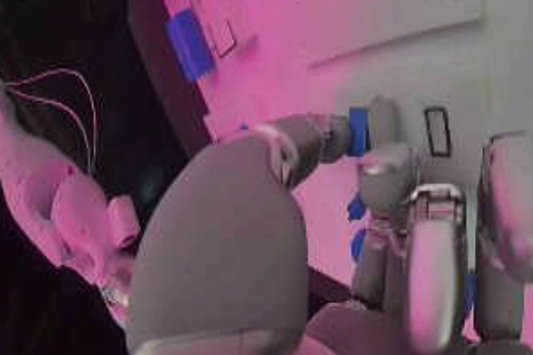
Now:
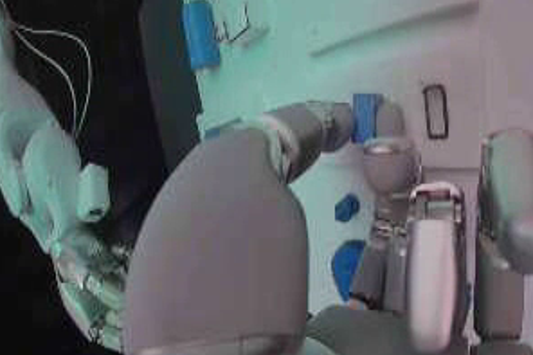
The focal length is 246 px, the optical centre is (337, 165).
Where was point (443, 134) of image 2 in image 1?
[445, 152]
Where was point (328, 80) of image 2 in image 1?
[327, 92]
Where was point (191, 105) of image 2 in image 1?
[199, 109]
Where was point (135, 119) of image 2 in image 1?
[146, 122]
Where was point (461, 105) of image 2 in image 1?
[466, 124]
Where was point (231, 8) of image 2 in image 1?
[214, 23]
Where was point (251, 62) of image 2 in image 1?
[246, 71]
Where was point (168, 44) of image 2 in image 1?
[162, 49]
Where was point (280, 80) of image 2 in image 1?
[278, 89]
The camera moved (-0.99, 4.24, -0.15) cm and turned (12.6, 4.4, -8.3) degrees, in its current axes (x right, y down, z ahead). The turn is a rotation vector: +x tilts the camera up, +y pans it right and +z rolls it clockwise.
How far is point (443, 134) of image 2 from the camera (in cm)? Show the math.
In image 1: (445, 152)
Lens distortion: too large to triangulate
Estimated depth ≈ 12.6 cm
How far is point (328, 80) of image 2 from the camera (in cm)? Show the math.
In image 1: (327, 92)
Lens distortion: too large to triangulate
Estimated depth ≈ 16.6 cm
